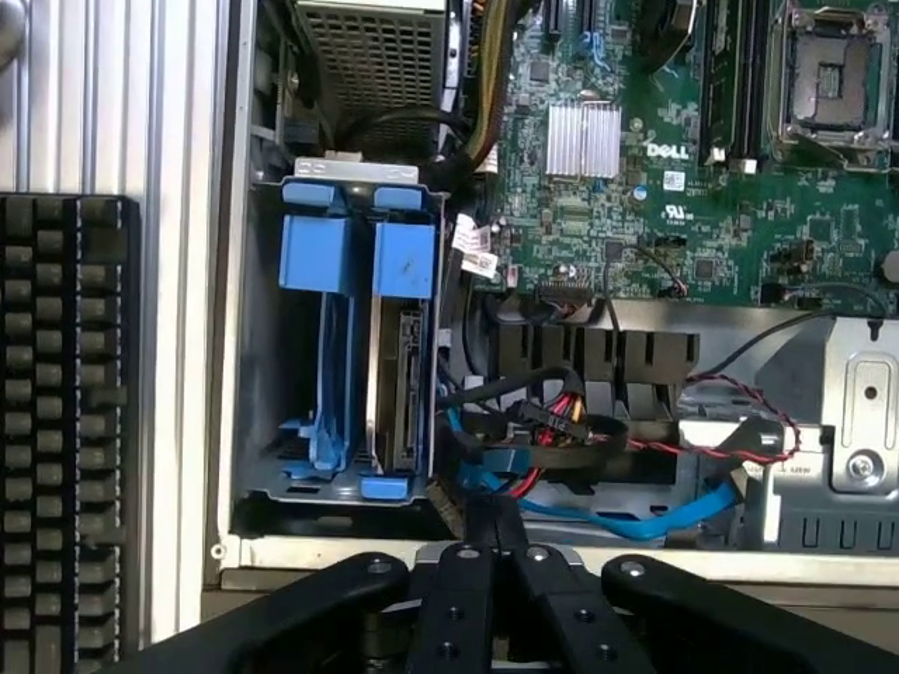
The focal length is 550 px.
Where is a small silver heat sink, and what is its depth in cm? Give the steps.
Location: (583, 139)
Endpoints: (582, 175), (585, 102)
Size in pixels = √((585 - 582)² + (175 - 102)²) = 73 px
Real size ≈ 4.5 cm
Distance = focal length × real size / size in pixels = 550 × 4.5 / 73 = 33.9 cm
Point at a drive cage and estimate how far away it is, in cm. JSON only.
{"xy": [351, 170], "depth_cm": 19.9}
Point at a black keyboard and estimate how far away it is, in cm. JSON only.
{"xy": [62, 421], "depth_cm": 32.4}
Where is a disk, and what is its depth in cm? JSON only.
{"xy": [399, 379], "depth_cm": 20.7}
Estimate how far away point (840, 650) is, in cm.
7.5
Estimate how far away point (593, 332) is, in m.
0.268
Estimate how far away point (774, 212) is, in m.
0.346
